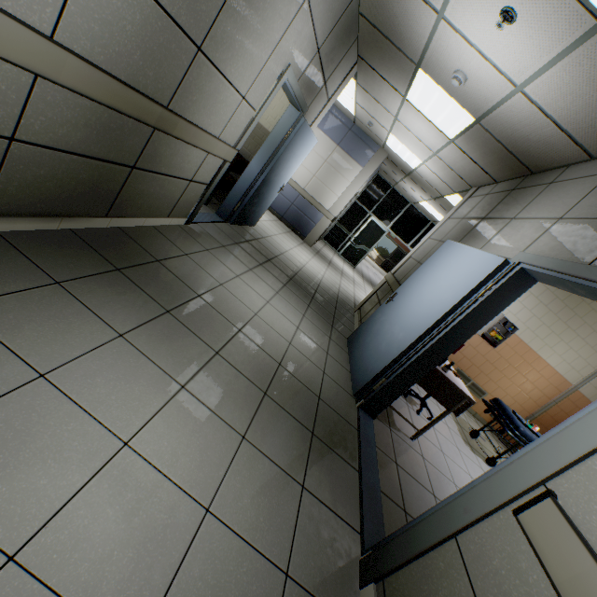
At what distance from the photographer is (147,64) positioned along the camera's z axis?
1.89m

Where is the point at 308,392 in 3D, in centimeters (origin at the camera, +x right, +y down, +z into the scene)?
(9, 89, 282)

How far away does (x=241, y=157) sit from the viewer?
5.51 metres

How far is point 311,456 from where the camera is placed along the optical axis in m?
2.18

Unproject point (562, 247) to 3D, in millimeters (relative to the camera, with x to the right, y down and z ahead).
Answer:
(2066, -399, 2340)

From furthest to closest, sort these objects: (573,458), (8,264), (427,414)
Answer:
(427,414), (8,264), (573,458)

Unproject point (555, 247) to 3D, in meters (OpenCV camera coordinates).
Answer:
(2.07, -0.41, 2.41)

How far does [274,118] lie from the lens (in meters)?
5.34

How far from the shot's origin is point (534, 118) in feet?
9.77

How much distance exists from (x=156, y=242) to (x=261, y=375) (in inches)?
68.8

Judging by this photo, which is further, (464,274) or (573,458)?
(464,274)

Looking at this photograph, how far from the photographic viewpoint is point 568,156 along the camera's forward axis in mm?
3066

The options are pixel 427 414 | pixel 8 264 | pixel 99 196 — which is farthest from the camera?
pixel 427 414

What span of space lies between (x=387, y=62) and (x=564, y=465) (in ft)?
16.2

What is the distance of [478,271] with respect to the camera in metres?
2.92

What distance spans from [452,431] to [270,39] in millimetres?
5695

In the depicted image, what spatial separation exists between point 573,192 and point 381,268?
75.0ft

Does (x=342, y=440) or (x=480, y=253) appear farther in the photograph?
(x=480, y=253)

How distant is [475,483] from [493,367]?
5.75 metres

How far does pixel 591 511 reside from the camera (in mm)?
1116

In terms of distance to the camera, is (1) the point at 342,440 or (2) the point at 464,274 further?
(2) the point at 464,274

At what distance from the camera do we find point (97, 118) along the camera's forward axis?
6.14 ft

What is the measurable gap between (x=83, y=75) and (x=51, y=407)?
1677 millimetres
